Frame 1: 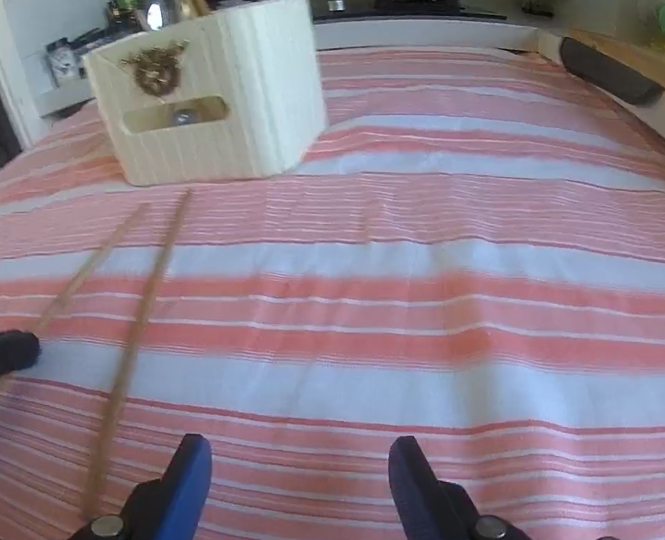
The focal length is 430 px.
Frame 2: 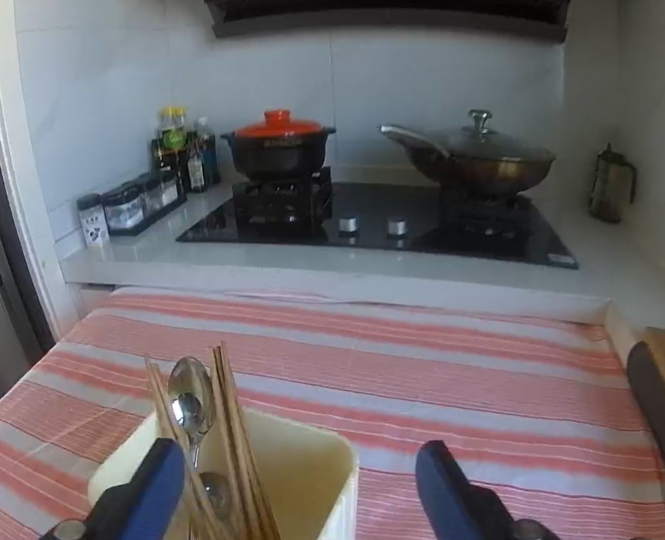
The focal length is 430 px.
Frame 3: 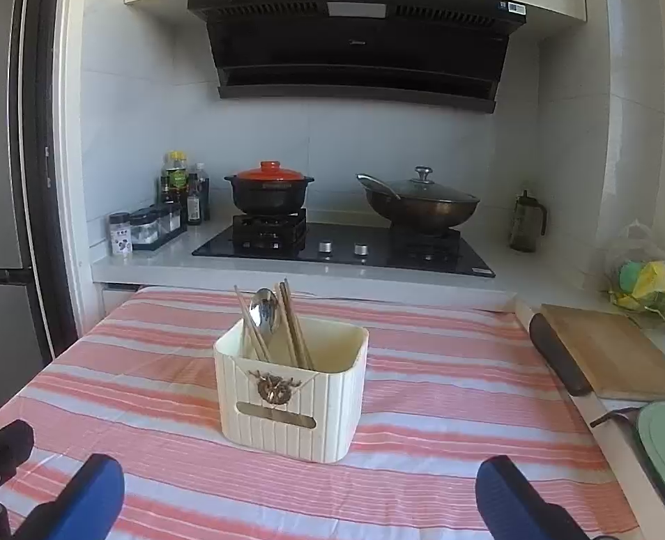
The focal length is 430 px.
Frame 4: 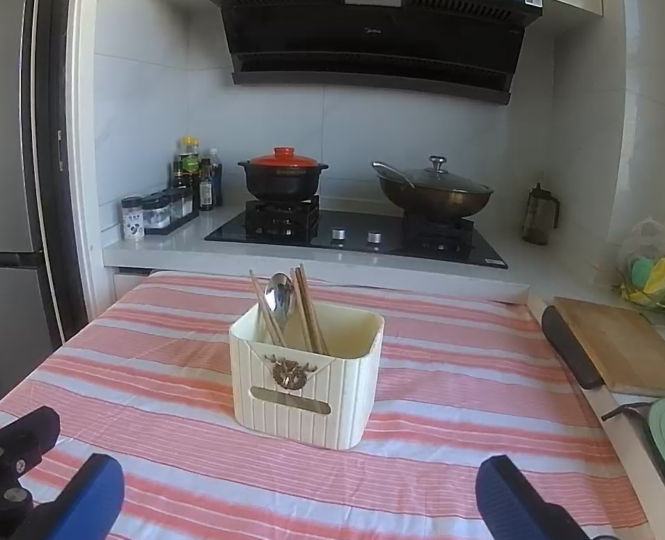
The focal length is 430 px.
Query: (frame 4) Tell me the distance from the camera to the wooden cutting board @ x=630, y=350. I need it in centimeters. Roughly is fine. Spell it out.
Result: fifty-eight centimetres
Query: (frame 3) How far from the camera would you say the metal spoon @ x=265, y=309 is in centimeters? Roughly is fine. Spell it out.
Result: fifty-five centimetres
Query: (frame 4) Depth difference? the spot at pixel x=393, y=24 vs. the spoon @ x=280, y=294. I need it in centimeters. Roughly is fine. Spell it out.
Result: fifty-five centimetres
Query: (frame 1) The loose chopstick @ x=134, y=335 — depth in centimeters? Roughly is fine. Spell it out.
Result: nineteen centimetres
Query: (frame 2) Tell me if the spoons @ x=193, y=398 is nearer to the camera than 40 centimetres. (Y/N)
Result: Y
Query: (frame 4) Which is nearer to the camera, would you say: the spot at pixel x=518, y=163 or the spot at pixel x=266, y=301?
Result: the spot at pixel x=266, y=301
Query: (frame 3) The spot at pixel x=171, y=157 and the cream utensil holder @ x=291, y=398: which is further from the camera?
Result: the spot at pixel x=171, y=157
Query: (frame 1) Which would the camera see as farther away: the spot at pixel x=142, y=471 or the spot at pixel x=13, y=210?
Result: the spot at pixel x=13, y=210
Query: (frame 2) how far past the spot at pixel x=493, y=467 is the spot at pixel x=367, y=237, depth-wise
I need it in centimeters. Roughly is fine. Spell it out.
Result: forty centimetres
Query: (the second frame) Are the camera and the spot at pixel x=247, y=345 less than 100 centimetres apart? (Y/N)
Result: Y
